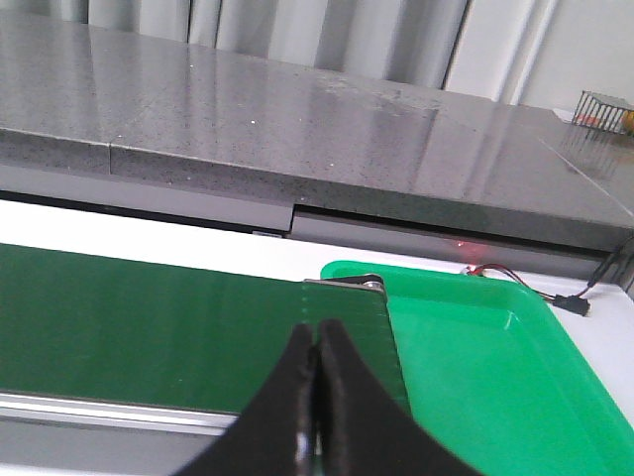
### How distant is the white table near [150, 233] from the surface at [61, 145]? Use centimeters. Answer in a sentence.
The surface at [61, 145] and the white table near [150, 233] sit about 13.7 cm from each other.

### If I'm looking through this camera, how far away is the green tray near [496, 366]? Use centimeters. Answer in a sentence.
Relative to the camera, the green tray near [496, 366] sits at a depth of 49.5 cm.

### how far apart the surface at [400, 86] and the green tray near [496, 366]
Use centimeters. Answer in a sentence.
The direct distance between the surface at [400, 86] and the green tray near [496, 366] works out to 75.8 cm.

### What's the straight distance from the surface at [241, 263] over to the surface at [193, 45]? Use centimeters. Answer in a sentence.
The straight-line distance between the surface at [241, 263] and the surface at [193, 45] is 68.4 cm.

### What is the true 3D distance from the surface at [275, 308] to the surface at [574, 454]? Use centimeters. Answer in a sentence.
The actual distance between the surface at [275, 308] and the surface at [574, 454] is close to 27.9 cm.

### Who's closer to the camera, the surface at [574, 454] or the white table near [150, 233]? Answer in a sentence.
Measured from the camera, the closer of the surface at [574, 454] and the white table near [150, 233] is the surface at [574, 454].

